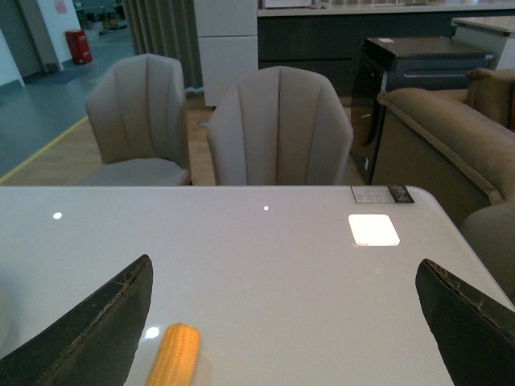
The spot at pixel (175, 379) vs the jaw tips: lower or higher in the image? Lower
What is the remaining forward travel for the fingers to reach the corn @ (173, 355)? About 0.157 metres
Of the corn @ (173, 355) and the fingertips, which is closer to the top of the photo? The fingertips
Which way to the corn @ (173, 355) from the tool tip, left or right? Left
